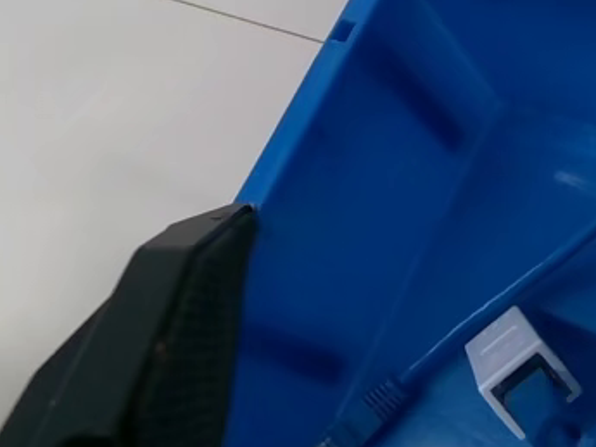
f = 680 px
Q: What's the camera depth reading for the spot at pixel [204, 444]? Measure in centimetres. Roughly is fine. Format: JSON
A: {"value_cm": 8}
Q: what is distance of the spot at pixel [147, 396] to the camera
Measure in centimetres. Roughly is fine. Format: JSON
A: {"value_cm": 7}
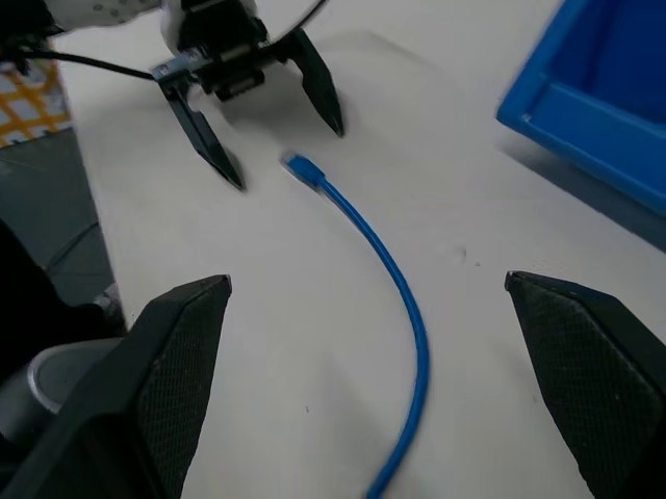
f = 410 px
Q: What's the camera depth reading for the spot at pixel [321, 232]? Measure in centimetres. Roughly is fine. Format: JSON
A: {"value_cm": 23}
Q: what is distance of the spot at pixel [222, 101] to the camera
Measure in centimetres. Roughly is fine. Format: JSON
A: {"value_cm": 29}
